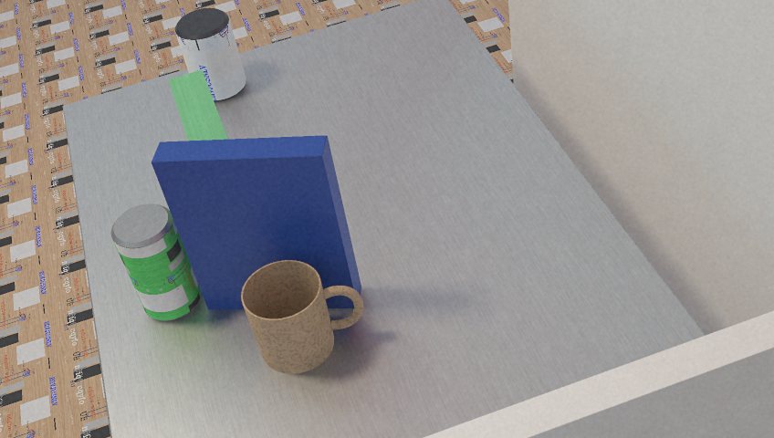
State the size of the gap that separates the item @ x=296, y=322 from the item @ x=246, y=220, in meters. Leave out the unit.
0.009
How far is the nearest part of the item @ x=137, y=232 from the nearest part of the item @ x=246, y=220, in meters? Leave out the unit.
0.011
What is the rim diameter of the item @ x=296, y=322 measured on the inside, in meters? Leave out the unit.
0.077
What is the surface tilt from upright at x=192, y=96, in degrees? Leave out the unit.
90
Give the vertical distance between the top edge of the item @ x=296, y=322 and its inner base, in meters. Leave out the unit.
0.080
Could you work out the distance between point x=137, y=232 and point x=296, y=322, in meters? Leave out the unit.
0.200
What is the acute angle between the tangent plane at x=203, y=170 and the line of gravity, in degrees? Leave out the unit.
0
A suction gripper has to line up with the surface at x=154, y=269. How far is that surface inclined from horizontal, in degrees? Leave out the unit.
90
